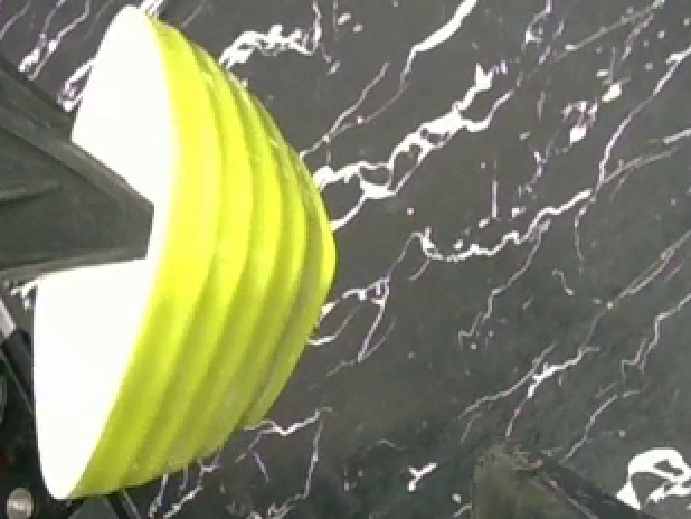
Tell me the distance from the viewpoint to the spot at 256,475. Reply in plain English.
46.1 centimetres, roughly.
Is the separation between the spot at 81,209 and the camera under 50 centimetres? Write 1 for yes and 0 for no.
1
Which is closer to where the photo was taken from, the spot at 233,112 or the spot at 361,341? Reply in plain English.
The spot at 233,112 is closer.
